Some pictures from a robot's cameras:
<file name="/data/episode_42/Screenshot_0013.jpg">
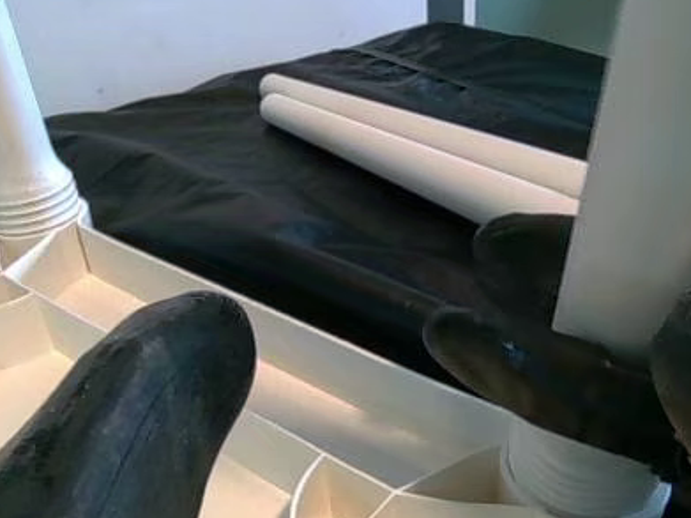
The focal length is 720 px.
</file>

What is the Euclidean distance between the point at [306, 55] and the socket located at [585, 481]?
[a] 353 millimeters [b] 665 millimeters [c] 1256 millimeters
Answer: [b]
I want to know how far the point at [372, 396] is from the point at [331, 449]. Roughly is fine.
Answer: 27 millimeters
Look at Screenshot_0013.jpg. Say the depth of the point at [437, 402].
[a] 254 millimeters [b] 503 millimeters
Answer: [a]
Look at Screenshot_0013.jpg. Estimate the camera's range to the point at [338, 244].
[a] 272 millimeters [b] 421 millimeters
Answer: [b]
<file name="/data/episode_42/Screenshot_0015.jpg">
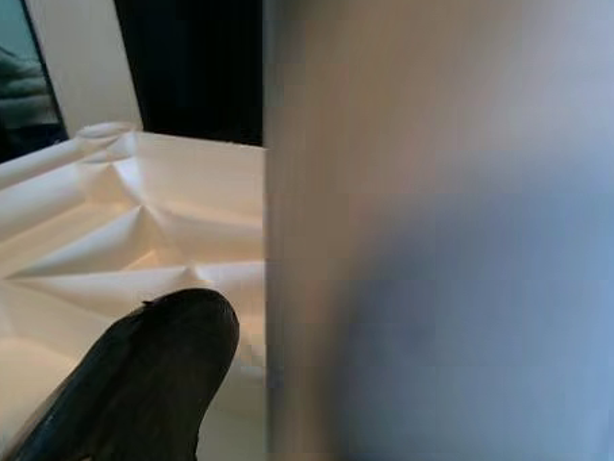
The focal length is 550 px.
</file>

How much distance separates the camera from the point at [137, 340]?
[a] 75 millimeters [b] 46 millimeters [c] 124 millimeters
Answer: [a]
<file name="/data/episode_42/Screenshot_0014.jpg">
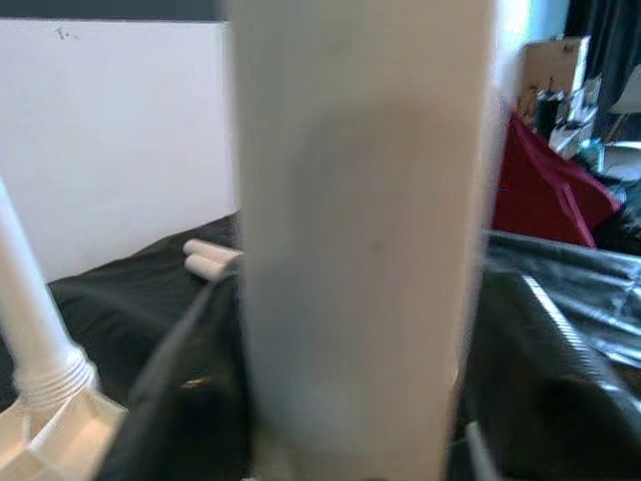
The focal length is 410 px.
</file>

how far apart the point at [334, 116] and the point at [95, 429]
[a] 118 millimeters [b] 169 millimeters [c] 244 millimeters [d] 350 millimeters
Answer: [d]
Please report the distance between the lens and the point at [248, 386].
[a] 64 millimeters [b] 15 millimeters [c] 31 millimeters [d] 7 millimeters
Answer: [a]
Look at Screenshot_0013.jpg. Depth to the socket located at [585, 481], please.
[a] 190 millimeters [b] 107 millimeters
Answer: [a]
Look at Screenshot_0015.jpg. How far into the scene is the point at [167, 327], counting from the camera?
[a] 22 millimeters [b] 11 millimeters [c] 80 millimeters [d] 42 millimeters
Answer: [c]
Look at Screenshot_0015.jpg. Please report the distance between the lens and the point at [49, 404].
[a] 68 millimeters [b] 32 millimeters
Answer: [a]
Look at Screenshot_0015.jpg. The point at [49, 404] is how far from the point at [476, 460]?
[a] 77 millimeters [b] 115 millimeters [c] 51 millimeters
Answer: [c]
